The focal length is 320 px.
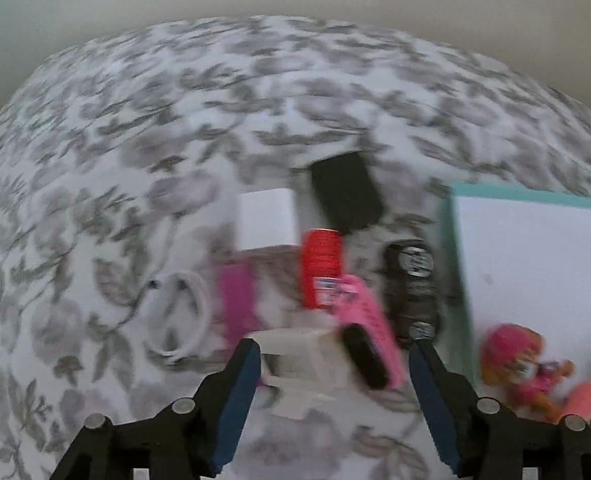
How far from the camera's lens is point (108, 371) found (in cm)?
18.5

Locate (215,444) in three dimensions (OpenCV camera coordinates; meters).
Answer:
(-0.021, 0.048, 0.062)

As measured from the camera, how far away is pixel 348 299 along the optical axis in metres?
0.15

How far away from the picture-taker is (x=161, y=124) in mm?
285

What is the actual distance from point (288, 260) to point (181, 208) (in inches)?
3.85

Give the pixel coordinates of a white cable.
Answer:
(178,313)

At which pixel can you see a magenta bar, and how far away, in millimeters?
(240, 308), 192 millimeters

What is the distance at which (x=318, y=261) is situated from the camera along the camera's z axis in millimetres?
191

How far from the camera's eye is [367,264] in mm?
209

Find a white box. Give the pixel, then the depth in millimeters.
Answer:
[266,221], 199 millimeters

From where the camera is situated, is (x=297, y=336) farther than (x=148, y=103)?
No

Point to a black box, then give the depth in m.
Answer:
[345,195], 0.203 m

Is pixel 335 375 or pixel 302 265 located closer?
pixel 335 375

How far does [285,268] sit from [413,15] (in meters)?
0.41

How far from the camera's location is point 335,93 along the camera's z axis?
286 mm

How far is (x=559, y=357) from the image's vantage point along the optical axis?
0.16 m

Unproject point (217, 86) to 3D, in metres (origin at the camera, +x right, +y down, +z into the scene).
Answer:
(-0.088, -0.165, 0.305)

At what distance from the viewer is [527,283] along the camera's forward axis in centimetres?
19.0

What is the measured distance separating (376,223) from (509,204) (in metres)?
0.11

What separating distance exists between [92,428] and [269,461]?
0.14 m

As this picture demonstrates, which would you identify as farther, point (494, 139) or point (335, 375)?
point (494, 139)
